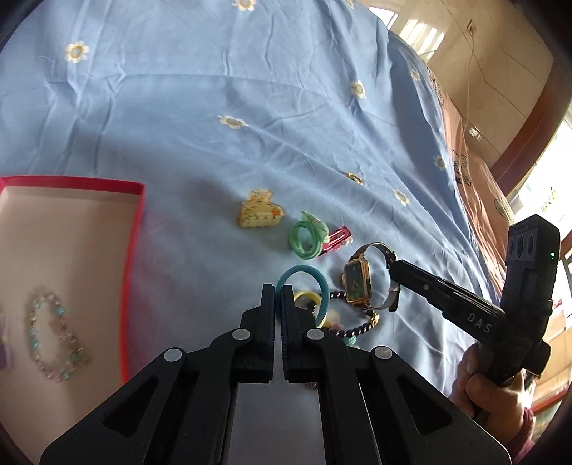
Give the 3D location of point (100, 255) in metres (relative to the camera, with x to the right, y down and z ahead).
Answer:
(-0.143, 0.016, 0.139)

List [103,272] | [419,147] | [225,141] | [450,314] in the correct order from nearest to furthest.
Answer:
[450,314] → [103,272] → [225,141] → [419,147]

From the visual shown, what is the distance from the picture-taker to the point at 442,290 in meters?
0.124

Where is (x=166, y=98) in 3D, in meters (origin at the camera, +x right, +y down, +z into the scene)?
(-0.175, -0.218, 0.269)

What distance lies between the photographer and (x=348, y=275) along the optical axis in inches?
6.63

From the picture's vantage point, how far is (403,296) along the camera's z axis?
22.8cm

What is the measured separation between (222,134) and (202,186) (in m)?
0.103

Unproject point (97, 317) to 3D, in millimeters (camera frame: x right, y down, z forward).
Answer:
(-129, 59, 113)

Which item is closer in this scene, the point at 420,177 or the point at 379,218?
the point at 379,218

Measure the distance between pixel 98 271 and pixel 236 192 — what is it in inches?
6.09

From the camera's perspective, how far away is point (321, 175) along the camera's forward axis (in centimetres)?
29.0

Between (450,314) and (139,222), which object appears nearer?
(450,314)

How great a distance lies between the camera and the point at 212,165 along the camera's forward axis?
0.227 metres

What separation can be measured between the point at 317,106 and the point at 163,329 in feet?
1.465

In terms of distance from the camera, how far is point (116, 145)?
0.649 feet

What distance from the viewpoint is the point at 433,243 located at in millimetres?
301

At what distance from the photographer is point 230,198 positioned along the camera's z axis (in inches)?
8.73

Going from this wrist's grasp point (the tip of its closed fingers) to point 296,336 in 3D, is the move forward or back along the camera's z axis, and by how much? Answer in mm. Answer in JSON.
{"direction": "back", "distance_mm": 51}

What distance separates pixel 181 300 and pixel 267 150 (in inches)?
8.64

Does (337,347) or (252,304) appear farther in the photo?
(252,304)

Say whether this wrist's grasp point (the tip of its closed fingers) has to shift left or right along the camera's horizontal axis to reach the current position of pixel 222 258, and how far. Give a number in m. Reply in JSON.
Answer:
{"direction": "left", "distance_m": 0.045}

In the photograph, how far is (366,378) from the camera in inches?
2.42

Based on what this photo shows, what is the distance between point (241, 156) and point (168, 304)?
7.58 inches

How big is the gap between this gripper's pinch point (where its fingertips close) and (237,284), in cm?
5.5

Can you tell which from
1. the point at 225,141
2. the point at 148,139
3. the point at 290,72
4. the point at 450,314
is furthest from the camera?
the point at 290,72

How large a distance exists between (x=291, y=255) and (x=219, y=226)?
0.241 feet

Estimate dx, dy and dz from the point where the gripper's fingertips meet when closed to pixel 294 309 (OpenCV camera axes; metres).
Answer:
(0.009, -0.001, -0.034)
